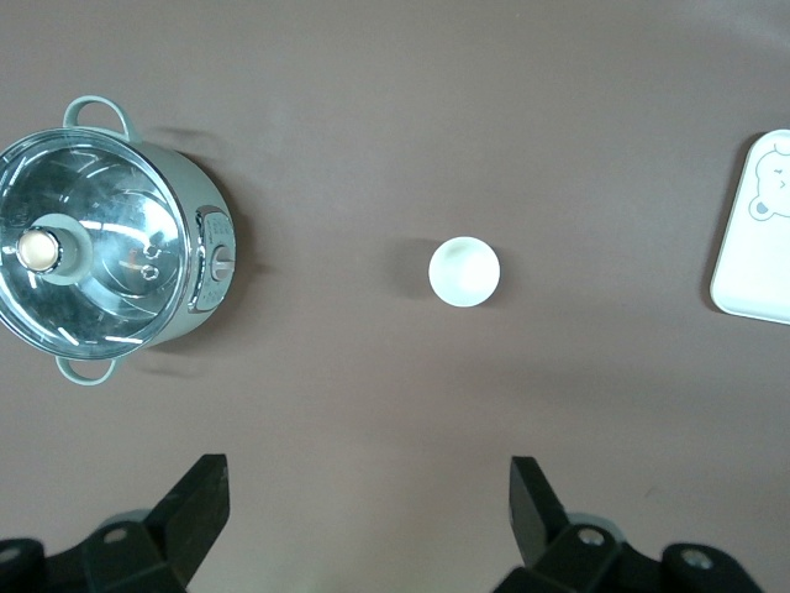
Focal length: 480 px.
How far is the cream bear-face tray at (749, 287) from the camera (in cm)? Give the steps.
Actual span ≈ 20.2 cm
Opposite edges: (750, 148), (750, 316)
Span in the image = 316 - 148 = 168 px
Distance from the camera = focal length * actual span / span in the image = 480 * 20.2 / 168 = 57.7 cm
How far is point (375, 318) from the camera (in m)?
0.624
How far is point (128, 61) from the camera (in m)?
0.595
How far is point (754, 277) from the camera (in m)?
0.582
